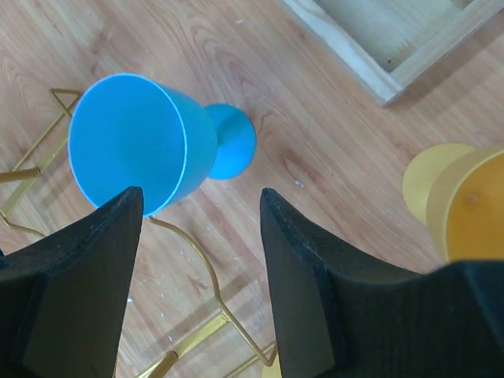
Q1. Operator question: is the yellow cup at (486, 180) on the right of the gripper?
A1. yes

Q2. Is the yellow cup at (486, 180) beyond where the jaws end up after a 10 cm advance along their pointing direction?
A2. no

